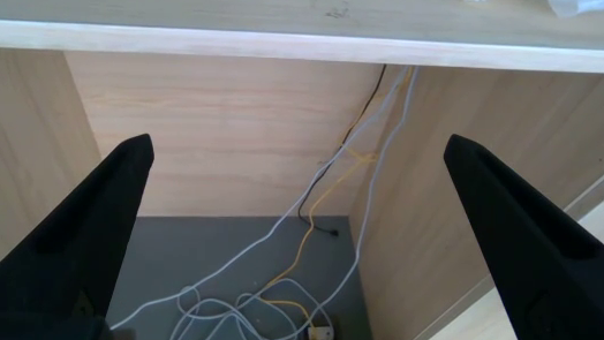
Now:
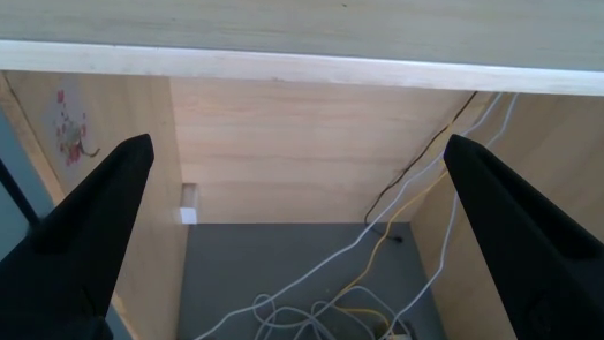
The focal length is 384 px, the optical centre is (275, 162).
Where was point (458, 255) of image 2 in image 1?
[378, 247]
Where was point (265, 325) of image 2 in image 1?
[187, 316]
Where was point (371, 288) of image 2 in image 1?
[299, 281]
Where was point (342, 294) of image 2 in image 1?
[269, 286]
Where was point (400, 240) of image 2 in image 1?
[336, 233]
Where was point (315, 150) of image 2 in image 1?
[231, 141]
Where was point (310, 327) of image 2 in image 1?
[232, 319]
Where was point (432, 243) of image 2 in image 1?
[362, 236]
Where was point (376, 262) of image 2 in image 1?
[307, 255]
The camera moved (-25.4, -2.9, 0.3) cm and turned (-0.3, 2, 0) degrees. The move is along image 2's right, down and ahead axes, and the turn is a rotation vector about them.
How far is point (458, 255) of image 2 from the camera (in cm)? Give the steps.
Match in image 1: (378, 247)
Lens distortion: small
Corrected for the turn = (378, 247) rotated by (0.3, -2, 0) degrees = (364, 244)
Disparity in x = 364 − 458 = -94 px
Pixels from centre = 364 − 275 = 89 px
Depth = (focal length × move right − pixels from centre × move ahead) / disparity = (384 × (-25.4) − 89 × 0.3) / (-94) = (-9753.6 − 26.7) / (-94) = -9780.3 / (-94) = 104.0 cm
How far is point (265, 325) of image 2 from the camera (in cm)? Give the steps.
Match in image 1: (187, 316)
Lens distortion: small
Corrected for the turn = (187, 316) rotated by (0.3, -2, 0) degrees = (173, 315)
Disparity in x = 173 − 265 = -92 px
Pixels from centre = 173 − 275 = -102 px
Depth = (focal length × move right − pixels from centre × move ahead) / disparity = (384 × (-25.4) − (-102) × 0.3) / (-92) = (-9753.6 − (-30.6)) / (-92) = -9723 / (-92) = 105.7 cm
